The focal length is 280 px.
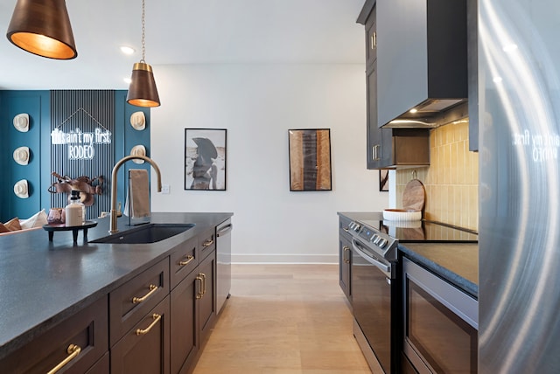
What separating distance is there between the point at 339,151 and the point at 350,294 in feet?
7.39

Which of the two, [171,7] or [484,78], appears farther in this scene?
[171,7]

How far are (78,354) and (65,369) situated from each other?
0.17 ft

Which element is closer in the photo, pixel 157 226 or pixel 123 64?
pixel 157 226

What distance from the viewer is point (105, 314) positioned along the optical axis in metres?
0.81

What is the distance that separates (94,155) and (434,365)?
231 inches

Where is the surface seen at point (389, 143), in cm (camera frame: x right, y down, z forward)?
(87, -35, 224)

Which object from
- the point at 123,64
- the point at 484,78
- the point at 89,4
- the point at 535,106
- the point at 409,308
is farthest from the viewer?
the point at 123,64

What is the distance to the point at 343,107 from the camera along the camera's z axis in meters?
4.14

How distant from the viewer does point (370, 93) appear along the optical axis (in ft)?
8.52

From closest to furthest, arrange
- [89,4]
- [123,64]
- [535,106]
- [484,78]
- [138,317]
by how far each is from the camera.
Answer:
[535,106]
[484,78]
[138,317]
[89,4]
[123,64]

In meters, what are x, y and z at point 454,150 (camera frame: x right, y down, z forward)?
(1.17, -0.24, 1.88)

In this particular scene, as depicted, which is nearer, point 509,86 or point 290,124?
point 509,86

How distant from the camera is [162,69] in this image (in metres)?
4.18

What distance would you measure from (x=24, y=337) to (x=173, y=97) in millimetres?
4142

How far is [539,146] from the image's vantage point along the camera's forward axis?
47 cm

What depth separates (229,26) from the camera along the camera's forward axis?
320cm

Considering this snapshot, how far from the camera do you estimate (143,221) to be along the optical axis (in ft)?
6.95

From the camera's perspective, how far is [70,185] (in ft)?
16.6

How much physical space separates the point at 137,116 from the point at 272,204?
2948 millimetres

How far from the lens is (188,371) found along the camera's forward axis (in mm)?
1690

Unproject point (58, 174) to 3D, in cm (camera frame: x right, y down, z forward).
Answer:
(-402, -23, 509)

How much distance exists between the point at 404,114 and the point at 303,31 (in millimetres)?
2127
